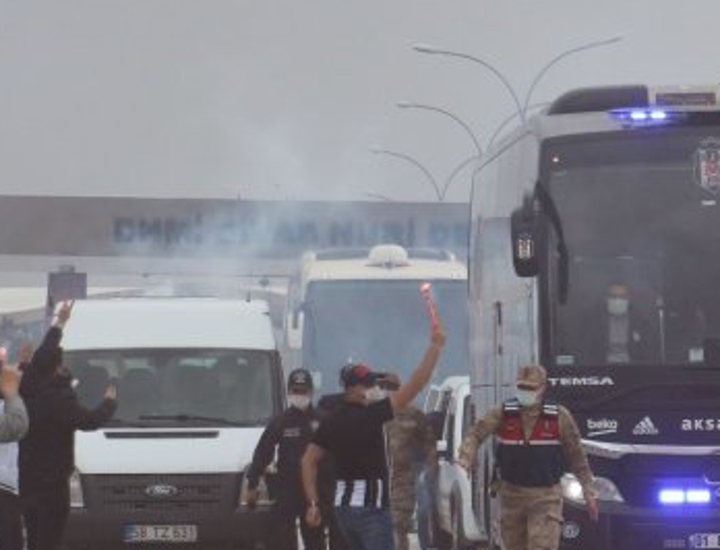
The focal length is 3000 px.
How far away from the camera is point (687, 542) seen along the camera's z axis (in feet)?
72.4

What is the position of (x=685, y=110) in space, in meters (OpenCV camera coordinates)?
(2.45, -1.24, 22.70)

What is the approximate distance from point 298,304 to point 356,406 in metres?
22.8

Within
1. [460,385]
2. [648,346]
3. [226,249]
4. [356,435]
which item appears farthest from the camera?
[226,249]

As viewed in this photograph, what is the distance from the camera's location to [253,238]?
75.7 m

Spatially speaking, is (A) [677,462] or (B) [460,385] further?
(B) [460,385]

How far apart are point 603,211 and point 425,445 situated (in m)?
2.82

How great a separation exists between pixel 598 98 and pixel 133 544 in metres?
4.95

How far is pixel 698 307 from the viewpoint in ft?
72.6

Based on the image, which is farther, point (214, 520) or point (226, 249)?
point (226, 249)

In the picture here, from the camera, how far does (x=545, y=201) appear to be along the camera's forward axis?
2216cm

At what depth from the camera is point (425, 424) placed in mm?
24107

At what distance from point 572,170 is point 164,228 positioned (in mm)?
52068

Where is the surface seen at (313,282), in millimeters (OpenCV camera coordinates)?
(-618, 96, 39832)

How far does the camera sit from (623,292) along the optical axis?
22.1m

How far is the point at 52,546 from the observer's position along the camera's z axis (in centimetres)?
1979

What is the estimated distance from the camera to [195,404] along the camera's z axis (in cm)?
2403

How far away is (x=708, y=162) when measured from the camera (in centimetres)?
2249

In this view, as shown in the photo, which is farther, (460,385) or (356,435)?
(460,385)

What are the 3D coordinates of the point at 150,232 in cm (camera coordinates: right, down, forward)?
(-517, -105, 7369)

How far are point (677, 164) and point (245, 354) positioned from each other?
4073mm

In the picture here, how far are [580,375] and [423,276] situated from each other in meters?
18.3

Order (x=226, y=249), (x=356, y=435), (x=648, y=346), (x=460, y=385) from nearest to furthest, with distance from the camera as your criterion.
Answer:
1. (x=356, y=435)
2. (x=648, y=346)
3. (x=460, y=385)
4. (x=226, y=249)
